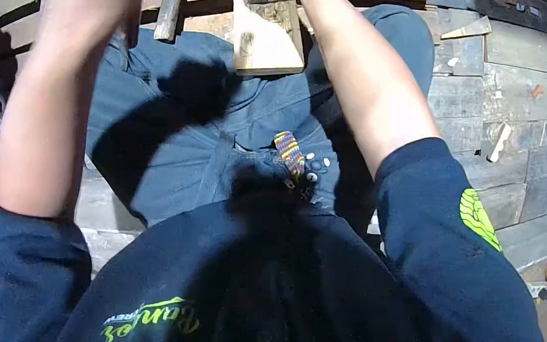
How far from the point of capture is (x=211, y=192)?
439 millimetres

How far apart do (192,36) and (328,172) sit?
1.072 feet

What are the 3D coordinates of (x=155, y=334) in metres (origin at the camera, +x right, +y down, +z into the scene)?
(-0.071, 0.108, 0.164)

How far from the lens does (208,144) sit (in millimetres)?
445

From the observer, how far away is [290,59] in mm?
438

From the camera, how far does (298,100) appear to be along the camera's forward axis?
0.453m

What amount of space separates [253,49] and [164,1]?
6.83 inches

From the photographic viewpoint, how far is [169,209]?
44.2 centimetres

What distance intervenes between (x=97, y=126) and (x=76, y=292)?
10.26 inches

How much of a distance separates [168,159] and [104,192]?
0.328 metres

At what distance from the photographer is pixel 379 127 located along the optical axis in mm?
280

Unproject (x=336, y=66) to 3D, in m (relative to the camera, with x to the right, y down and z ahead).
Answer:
(0.069, -0.109, 0.304)

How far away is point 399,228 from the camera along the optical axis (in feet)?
0.787

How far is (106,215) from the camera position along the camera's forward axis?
64.7cm

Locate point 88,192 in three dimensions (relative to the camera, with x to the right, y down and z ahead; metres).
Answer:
(-0.448, 0.065, 0.644)

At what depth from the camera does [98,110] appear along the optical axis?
0.366m
